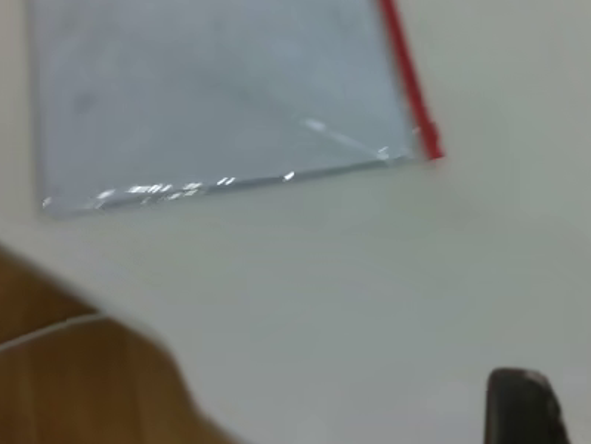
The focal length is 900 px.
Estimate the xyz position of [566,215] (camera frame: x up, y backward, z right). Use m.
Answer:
(0.004, -0.526, 0.160)

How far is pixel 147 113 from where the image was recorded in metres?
0.547

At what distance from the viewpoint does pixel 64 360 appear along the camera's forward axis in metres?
1.346

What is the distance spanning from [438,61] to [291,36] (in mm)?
96

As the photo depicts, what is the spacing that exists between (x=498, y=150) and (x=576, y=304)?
0.106 meters

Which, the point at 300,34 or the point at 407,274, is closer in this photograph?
the point at 407,274

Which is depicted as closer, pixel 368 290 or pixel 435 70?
pixel 368 290

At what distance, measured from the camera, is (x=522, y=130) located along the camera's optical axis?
55.2 cm

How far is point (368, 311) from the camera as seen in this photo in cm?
49.4

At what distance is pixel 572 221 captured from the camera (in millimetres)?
524

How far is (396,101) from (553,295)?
0.502 ft

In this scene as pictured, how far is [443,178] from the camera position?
53.5 cm

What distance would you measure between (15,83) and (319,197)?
0.650ft

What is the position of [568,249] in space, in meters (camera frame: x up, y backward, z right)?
(-0.016, -0.516, 0.158)

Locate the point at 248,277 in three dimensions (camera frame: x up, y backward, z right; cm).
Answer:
(-3.1, -50.0, -2.6)

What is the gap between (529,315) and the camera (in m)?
0.496

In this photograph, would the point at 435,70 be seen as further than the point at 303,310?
Yes

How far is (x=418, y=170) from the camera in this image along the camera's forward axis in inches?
21.10

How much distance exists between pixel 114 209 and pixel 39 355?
897 millimetres

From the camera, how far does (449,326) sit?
0.491 metres
